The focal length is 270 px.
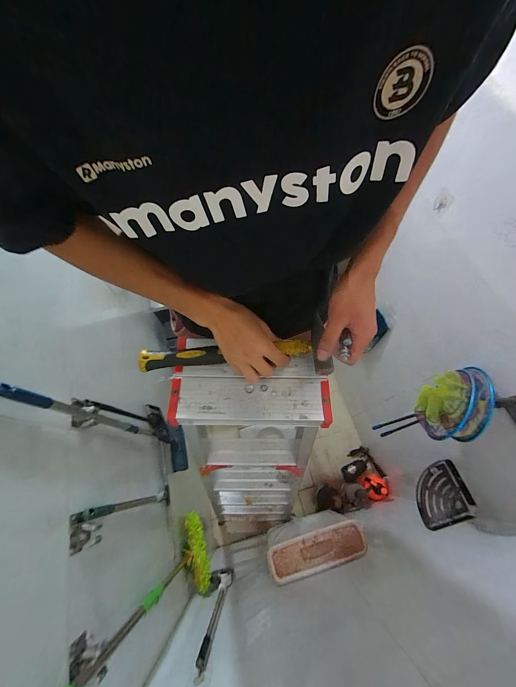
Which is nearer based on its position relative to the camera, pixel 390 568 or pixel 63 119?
pixel 63 119

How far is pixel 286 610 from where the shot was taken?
1.368 m

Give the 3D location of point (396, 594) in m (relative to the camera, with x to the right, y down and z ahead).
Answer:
(0.651, 1.181, 1.265)

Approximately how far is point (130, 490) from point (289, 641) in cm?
118.9

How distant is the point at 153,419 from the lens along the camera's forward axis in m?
1.094

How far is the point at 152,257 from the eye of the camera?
1.226ft

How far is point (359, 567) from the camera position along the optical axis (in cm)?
141.6

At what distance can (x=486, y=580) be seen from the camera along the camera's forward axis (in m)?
0.994

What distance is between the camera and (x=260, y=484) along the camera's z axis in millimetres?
941

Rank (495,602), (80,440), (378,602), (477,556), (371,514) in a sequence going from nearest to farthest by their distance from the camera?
1. (80,440)
2. (495,602)
3. (477,556)
4. (378,602)
5. (371,514)

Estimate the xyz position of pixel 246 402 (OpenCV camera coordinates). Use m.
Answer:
(-0.020, 0.104, 0.476)

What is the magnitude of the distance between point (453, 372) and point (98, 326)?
1202 mm

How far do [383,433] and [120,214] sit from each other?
146.3cm

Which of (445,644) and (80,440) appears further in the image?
(445,644)

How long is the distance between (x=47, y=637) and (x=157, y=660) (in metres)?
0.518

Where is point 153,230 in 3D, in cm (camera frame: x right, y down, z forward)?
(-11.0, -11.9, 28.4)

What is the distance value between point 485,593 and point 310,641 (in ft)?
2.692

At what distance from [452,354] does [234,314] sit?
2.995 feet

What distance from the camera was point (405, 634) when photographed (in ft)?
3.776

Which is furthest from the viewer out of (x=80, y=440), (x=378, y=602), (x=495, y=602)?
(x=378, y=602)

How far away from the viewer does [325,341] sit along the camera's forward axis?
0.389 m

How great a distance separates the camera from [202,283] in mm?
407

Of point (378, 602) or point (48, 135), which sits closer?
point (48, 135)
